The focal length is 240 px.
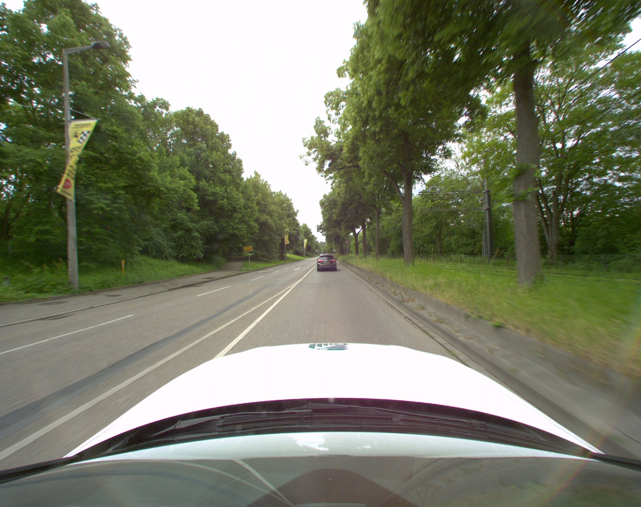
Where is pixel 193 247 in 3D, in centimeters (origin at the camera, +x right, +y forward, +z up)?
(-1280, 2337, 46)

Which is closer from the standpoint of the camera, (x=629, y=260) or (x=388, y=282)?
(x=388, y=282)

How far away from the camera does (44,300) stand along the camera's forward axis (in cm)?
941

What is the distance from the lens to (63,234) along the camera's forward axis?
12195mm

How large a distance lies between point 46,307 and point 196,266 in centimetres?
1795

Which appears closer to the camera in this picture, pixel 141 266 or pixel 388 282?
pixel 388 282

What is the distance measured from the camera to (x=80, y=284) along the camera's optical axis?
11241 mm

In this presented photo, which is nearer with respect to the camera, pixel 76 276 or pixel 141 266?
pixel 76 276

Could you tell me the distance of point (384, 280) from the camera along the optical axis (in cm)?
1037

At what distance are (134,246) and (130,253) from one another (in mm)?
533

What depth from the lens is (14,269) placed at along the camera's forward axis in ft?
37.3

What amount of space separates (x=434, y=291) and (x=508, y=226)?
80.4 ft

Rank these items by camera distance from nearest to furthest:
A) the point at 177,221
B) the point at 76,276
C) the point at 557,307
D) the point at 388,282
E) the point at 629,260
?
the point at 557,307 < the point at 388,282 < the point at 76,276 < the point at 629,260 < the point at 177,221

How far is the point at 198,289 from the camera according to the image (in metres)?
12.1

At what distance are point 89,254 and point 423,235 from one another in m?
43.6

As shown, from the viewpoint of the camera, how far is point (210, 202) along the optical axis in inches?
1035

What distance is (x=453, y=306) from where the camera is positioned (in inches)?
192

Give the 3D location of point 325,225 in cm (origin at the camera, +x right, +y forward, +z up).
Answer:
(3, 3950, 432)

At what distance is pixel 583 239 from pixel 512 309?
66.5ft

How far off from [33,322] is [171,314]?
12.3 ft

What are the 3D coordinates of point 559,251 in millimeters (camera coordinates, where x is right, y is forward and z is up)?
(19614, 20074, 87)

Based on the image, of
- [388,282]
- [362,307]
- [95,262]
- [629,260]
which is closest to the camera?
[362,307]

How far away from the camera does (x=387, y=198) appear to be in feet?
58.1
